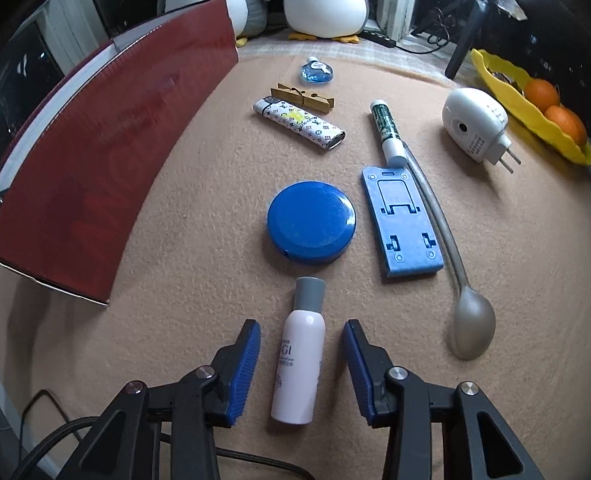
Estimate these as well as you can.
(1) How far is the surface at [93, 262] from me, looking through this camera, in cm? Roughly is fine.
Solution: Approx. 12 cm
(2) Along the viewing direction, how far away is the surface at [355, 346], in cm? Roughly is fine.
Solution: Approx. 9 cm
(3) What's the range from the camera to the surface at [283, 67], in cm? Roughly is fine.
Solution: Approx. 23 cm
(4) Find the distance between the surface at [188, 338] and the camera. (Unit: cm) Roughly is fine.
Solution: Approx. 12 cm
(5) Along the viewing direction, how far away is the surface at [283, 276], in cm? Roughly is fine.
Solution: Approx. 14 cm
